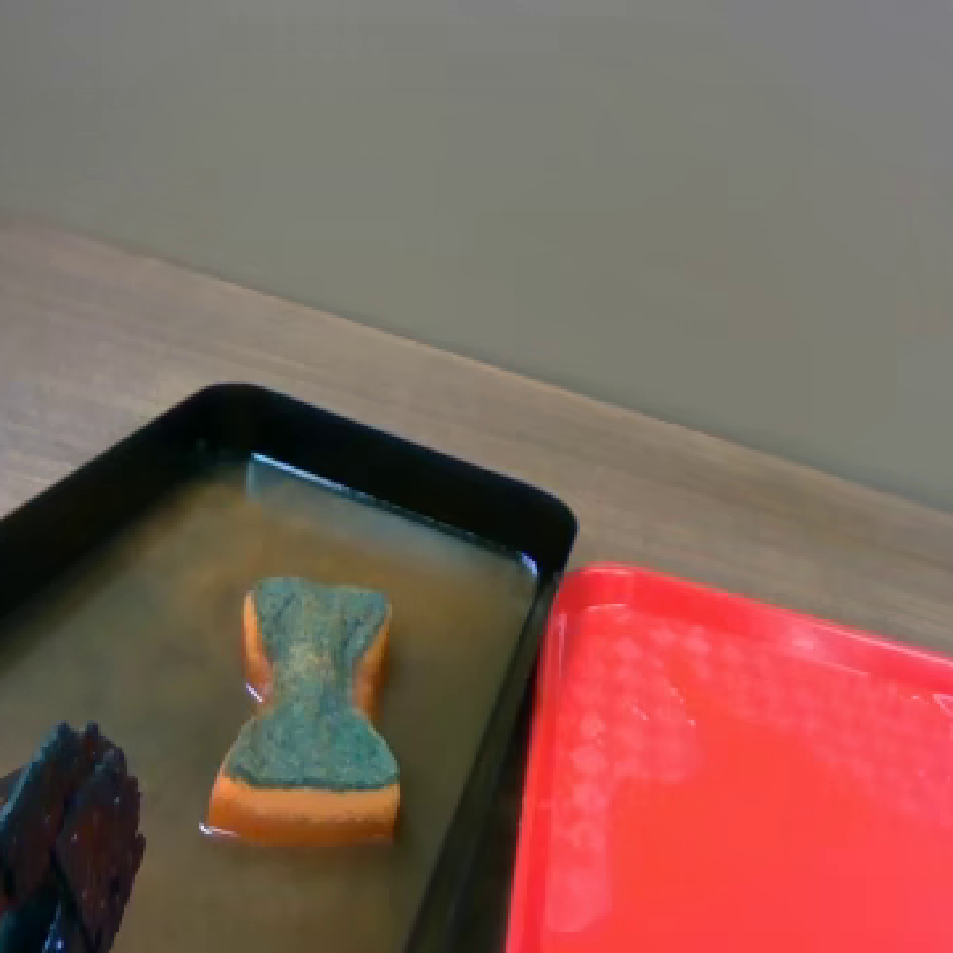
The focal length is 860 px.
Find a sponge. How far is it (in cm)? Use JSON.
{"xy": [308, 776], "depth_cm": 25.0}
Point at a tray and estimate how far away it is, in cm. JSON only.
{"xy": [67, 623], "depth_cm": 30.4}
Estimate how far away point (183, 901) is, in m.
0.236
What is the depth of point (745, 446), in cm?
63.4
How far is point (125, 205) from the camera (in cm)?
58.9
